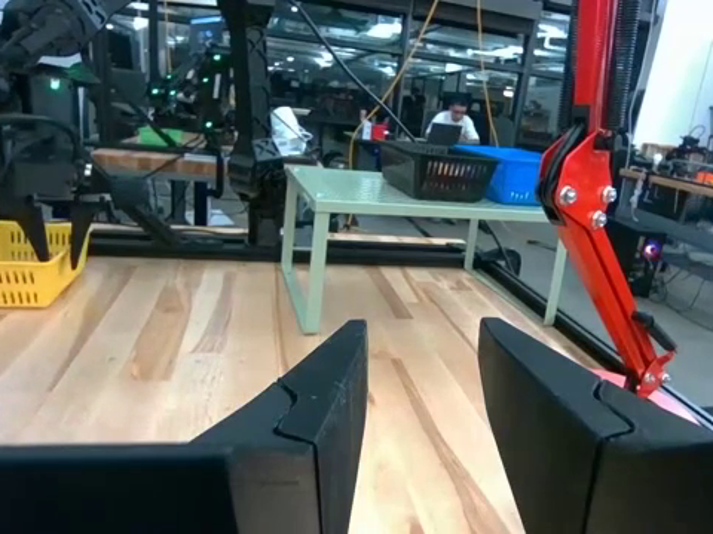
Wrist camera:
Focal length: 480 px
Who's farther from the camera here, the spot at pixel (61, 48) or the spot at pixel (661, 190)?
The spot at pixel (661, 190) is the farther one.
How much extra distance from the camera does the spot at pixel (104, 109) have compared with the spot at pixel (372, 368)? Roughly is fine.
Roughly 1.46 metres.
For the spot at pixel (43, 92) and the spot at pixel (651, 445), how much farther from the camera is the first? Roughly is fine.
The gap is 0.45 metres.
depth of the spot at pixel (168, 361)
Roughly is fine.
Looks like 0.47 metres.
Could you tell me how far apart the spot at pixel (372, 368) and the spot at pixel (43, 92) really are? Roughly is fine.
approx 0.43 metres
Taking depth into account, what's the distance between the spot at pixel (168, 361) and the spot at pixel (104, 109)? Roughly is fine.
Looks like 1.82 metres.
